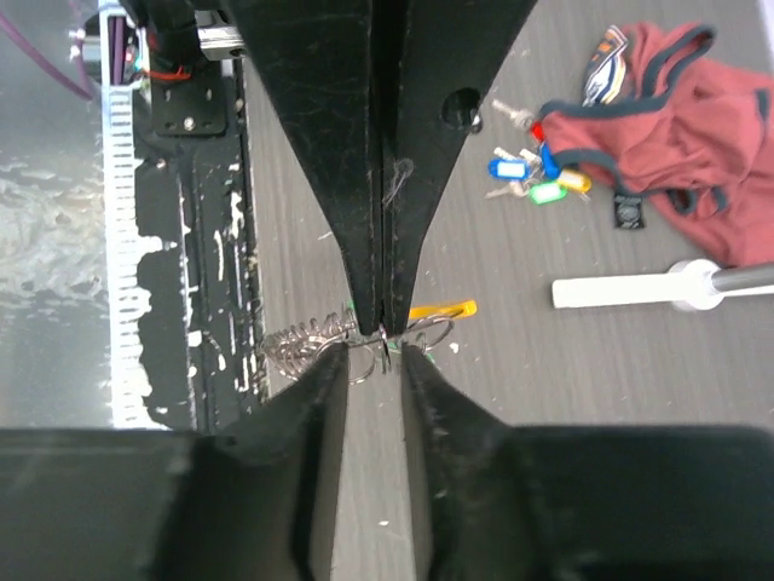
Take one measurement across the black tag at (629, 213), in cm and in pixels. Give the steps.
Physical span ≈ 4.0 cm
Edges: (628, 197), (630, 229)
Span in the image = √((630 - 628)² + (229 - 197)²) = 32 px
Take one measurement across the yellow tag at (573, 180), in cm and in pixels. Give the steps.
Physical span ≈ 3.9 cm
Edges: (560, 173), (589, 188)
Span in the image = √((589 - 560)² + (188 - 173)²) = 33 px
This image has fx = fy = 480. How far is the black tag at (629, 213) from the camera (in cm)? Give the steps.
Depth = focal length · physical span / span in the image = 480 · 4.0 / 32 = 60.0 cm
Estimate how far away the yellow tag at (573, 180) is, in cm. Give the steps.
Depth = focal length · physical span / span in the image = 480 · 3.9 / 33 = 56.7 cm
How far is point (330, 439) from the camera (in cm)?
11.6
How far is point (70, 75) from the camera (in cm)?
46.7
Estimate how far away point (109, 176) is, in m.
0.457
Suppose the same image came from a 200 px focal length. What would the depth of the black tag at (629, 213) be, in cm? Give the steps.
Depth = focal length · physical span / span in the image = 200 · 4.0 / 32 = 25.0 cm
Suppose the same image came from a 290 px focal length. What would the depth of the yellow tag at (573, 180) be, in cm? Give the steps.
Depth = focal length · physical span / span in the image = 290 · 3.9 / 33 = 34.3 cm
